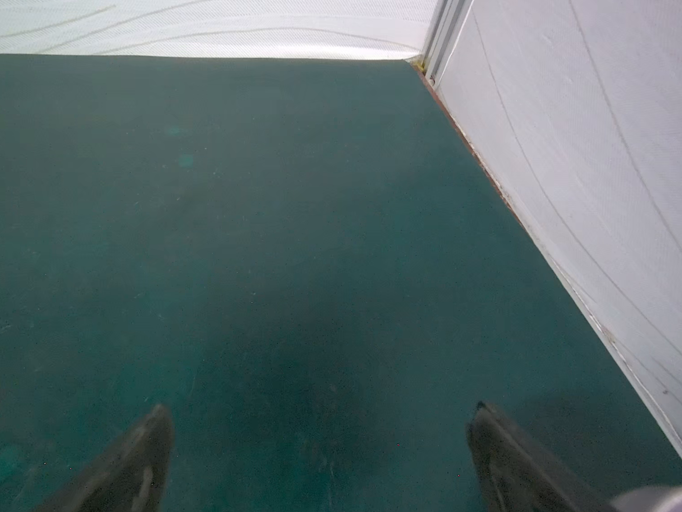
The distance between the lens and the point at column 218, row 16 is 35.0 centimetres.
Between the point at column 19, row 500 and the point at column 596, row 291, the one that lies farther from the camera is the point at column 596, row 291.
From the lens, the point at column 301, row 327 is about 21.7 centimetres away.
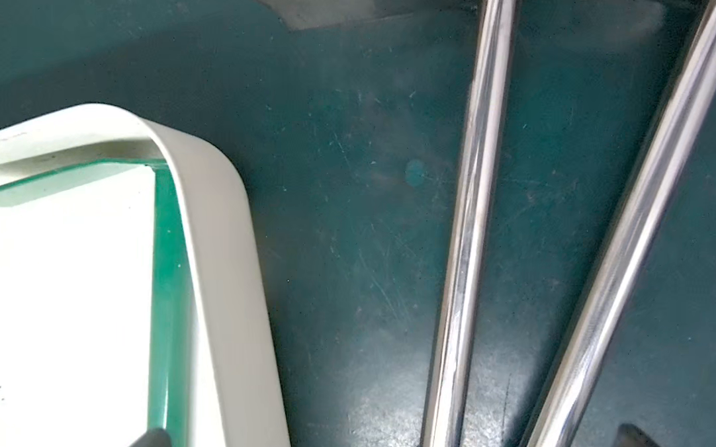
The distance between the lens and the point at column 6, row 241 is 33.5 centimetres.
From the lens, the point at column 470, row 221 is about 23.0 centimetres away.
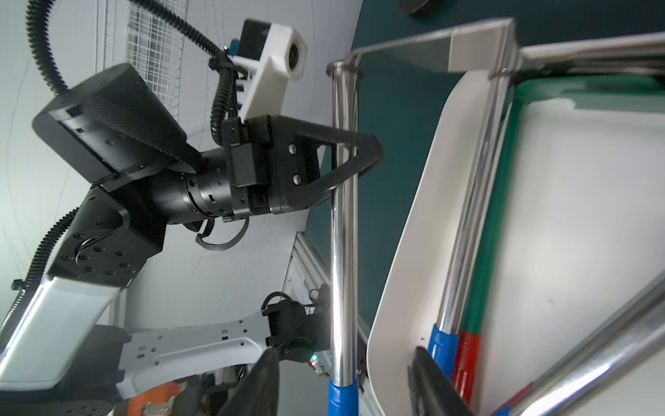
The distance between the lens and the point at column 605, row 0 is 23.9 centimetres.
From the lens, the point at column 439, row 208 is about 30.8 centimetres away.
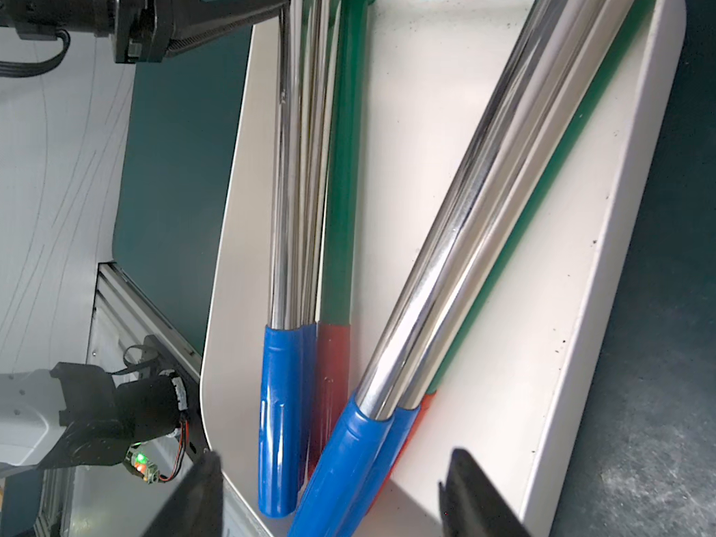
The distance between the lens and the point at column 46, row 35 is 20.1 centimetres.
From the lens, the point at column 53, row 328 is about 67.4 centimetres away.
